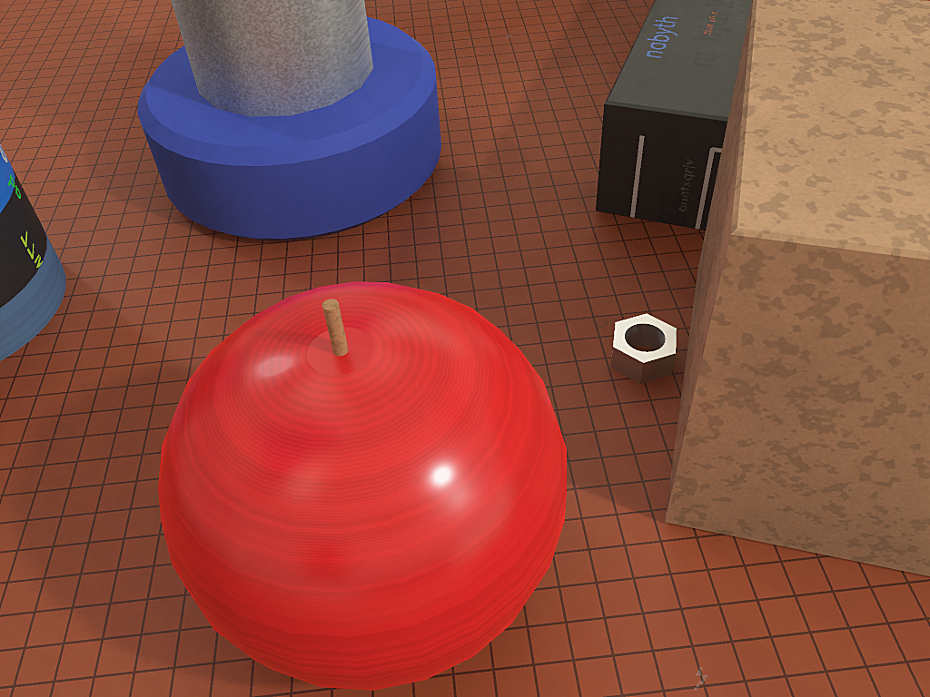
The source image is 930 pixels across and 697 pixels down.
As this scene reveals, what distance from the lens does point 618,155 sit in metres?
0.25

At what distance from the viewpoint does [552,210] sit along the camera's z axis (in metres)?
0.27

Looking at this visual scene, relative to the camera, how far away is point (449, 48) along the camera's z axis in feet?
1.17

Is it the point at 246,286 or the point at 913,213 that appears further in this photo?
the point at 246,286

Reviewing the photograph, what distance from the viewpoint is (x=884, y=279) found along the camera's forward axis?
0.419 ft

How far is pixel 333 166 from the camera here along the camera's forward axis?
24.9cm

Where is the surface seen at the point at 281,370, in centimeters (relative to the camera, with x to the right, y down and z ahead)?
(-3.0, 0.4, 13.3)

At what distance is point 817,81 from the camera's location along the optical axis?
159 millimetres

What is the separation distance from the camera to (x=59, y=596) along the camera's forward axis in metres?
0.18

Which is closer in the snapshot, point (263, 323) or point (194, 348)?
point (263, 323)

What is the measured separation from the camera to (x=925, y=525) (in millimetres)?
165

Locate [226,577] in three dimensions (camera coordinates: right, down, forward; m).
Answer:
(-0.037, 0.036, 0.128)

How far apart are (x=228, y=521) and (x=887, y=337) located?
10.9 cm

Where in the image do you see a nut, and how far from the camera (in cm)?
[647, 337], 22.6 cm

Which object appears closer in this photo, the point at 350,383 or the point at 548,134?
the point at 350,383

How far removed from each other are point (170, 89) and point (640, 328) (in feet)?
0.56

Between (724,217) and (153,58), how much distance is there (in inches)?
11.65

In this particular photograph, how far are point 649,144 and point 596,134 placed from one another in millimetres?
60
